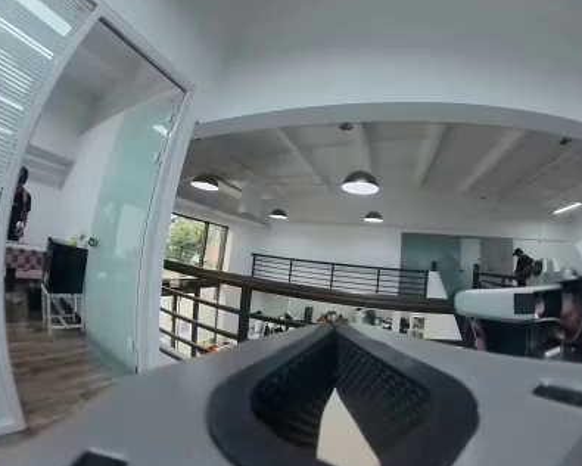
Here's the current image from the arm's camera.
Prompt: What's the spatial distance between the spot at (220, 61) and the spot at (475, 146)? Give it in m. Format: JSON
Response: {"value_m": 4.62}

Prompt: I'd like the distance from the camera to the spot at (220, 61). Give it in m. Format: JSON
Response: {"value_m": 1.70}

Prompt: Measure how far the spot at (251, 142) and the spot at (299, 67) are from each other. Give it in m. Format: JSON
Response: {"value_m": 3.18}

